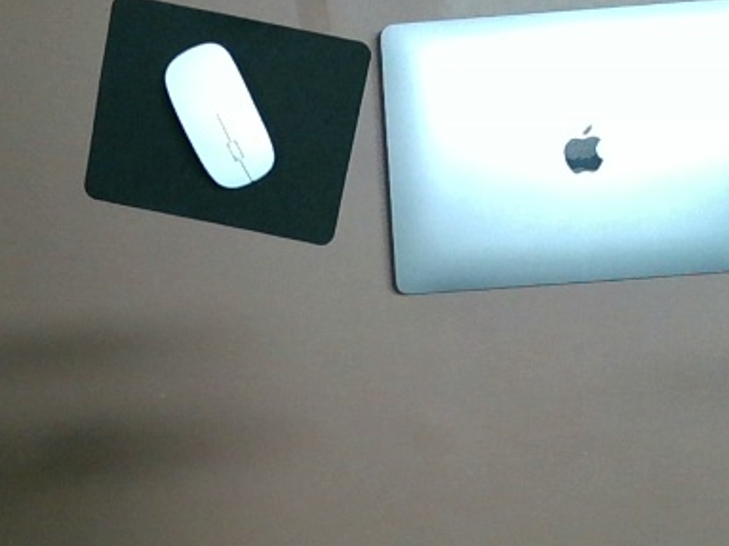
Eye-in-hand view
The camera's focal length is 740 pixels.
What distance is the white mouse from the camera at? -> 56.2 centimetres.
How wide should I open the fingers to get around the white mouse? -> 5.5 centimetres.
Looking at this picture, how long is the white mouse? -> 11.1 centimetres.
Give the depth of the laptop relative to the camera. -> 57.5 centimetres.
